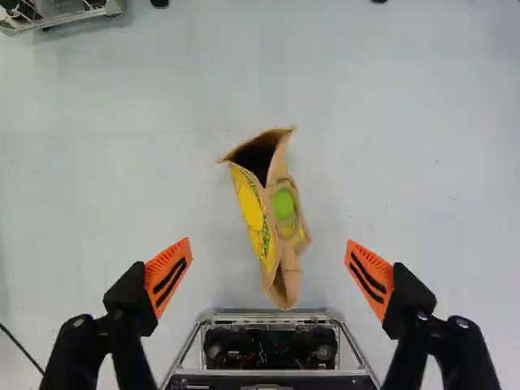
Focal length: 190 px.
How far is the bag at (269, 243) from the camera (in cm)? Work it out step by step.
True span ≈ 43.9 cm
Endpoints: (255, 137), (278, 307)
Apparent span = sqrt((278 - 255)^2 + (307 - 137)^2) = 172 px
Depth = focal length * true span / apparent span = 190 * 43.9 / 172 = 48.5 cm
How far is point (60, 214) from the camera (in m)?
0.803
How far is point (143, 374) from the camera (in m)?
0.079
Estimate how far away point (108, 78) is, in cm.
77.0
